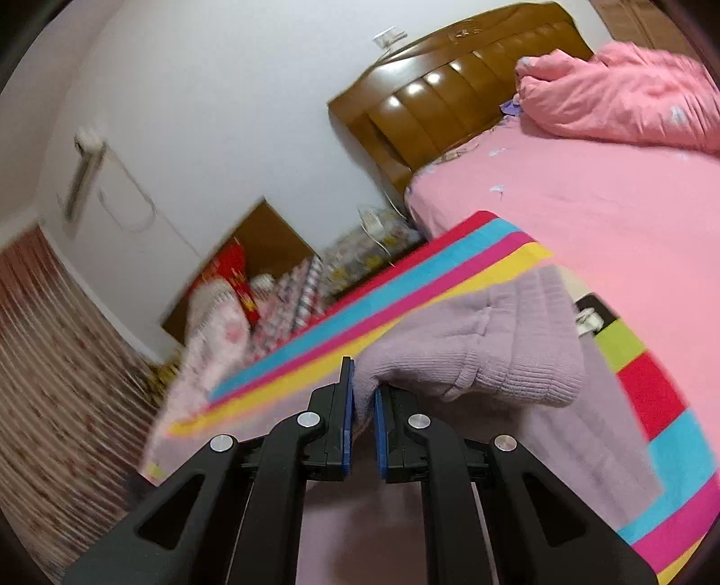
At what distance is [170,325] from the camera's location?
190.7 centimetres

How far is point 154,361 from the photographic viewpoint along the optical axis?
6.792ft

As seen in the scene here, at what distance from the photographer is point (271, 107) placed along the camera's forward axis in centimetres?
119.6

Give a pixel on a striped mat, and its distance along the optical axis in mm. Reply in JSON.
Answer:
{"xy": [341, 310], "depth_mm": 520}

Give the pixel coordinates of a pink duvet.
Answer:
[630, 94]

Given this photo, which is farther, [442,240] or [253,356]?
[253,356]

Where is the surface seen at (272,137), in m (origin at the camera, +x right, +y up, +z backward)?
(-0.489, 0.887, -1.285)

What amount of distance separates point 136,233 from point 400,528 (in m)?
2.251

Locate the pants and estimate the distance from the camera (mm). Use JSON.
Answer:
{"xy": [486, 351], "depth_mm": 100}

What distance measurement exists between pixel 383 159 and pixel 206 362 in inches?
56.71

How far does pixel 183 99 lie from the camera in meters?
1.089

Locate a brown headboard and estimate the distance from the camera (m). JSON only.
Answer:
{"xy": [450, 99], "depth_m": 1.047}

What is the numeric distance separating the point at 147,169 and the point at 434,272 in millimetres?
1936

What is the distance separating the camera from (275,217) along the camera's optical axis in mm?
1505

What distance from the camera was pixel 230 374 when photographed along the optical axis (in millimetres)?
1060

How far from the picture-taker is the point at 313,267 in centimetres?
149.3

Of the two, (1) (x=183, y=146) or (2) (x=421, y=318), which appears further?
(1) (x=183, y=146)

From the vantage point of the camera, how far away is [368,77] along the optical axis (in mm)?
1073

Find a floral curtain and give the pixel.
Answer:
[49,360]

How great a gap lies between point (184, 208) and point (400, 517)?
189.7cm

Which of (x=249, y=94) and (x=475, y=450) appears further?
(x=249, y=94)

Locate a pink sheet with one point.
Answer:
(607,216)

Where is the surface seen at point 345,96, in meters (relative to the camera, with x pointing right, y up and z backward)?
(-0.081, 1.017, -1.127)
